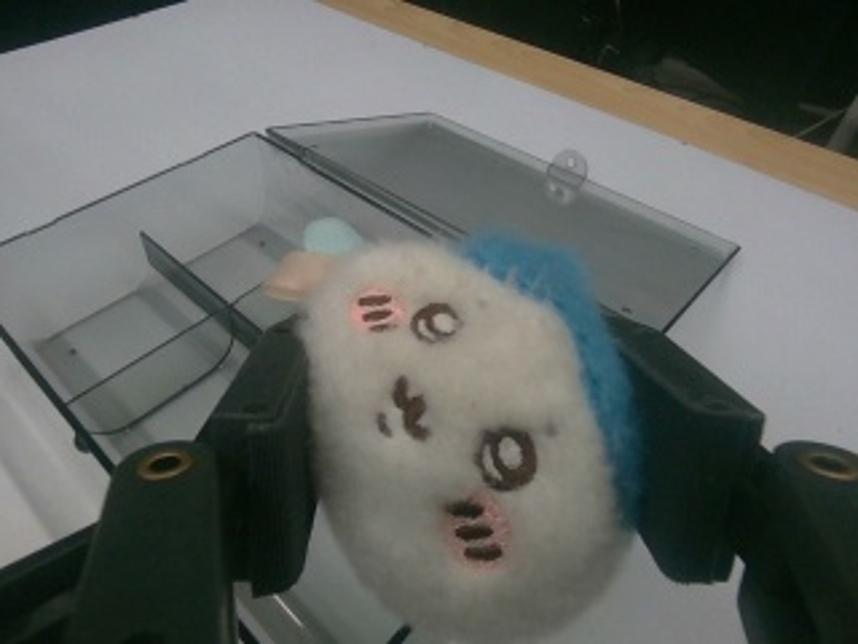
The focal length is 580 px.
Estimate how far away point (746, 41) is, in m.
1.72
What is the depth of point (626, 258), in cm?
26.2
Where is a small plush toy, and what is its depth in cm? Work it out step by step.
Position in the image: (510, 535)
Endpoints: (315, 457), (632, 422)
Size in pixels = sqrt((632 - 315)^2 + (457 - 422)^2) = 319 px
Actual size ≈ 4.3 cm
Depth = focal length * actual size / size in pixels = 580 * 4.3 / 319 = 7.8 cm
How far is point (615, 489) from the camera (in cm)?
7.8
